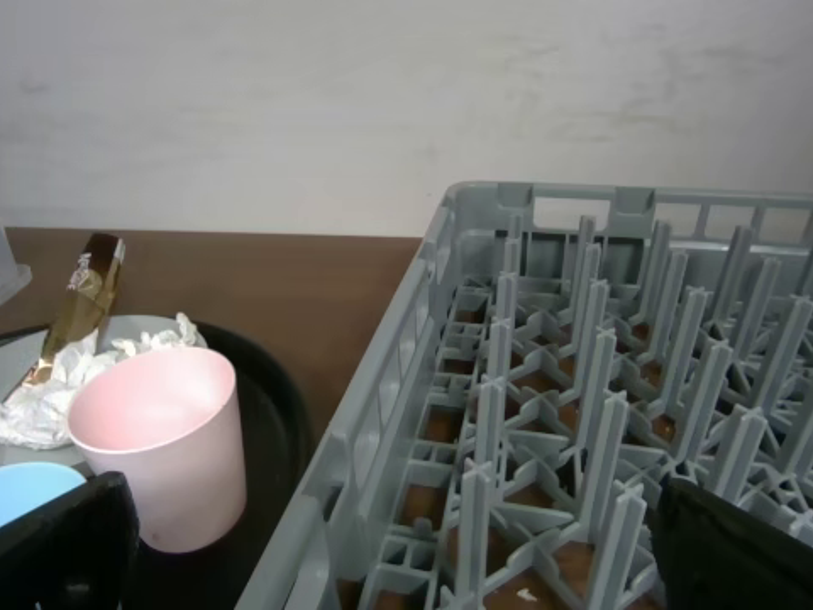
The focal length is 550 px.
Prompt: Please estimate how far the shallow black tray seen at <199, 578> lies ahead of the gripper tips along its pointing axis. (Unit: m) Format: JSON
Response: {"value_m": 0.117}

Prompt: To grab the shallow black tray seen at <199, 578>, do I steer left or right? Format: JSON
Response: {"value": "left"}

